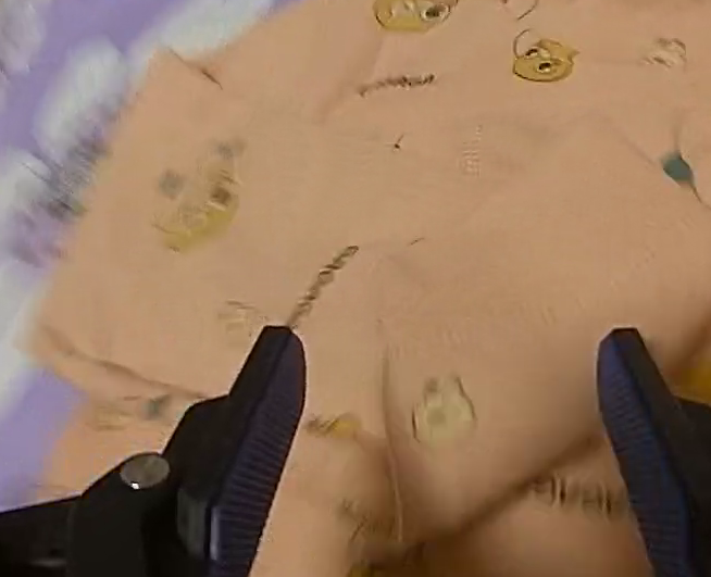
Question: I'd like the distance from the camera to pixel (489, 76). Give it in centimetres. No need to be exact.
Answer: About 21cm

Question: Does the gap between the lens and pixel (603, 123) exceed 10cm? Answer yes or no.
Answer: Yes

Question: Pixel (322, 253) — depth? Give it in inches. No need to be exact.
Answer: About 8in

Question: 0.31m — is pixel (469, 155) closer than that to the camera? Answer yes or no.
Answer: Yes

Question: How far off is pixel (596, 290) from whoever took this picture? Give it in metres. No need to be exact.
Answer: About 0.15m

